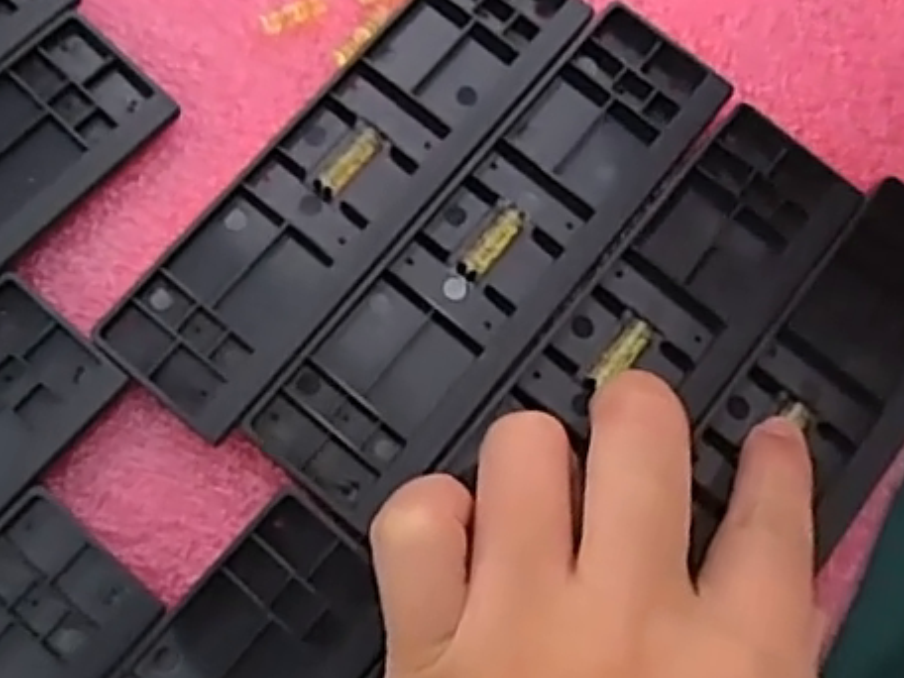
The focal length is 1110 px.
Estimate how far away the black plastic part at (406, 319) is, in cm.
28.7
